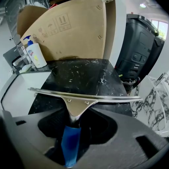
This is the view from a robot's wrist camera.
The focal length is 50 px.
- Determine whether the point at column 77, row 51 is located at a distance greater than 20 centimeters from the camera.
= yes
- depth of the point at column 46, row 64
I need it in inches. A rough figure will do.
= 10
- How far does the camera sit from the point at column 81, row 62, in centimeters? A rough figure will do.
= 24
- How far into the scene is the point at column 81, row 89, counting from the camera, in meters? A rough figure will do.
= 0.15
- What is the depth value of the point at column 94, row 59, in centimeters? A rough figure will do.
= 27
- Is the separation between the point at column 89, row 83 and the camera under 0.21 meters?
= yes
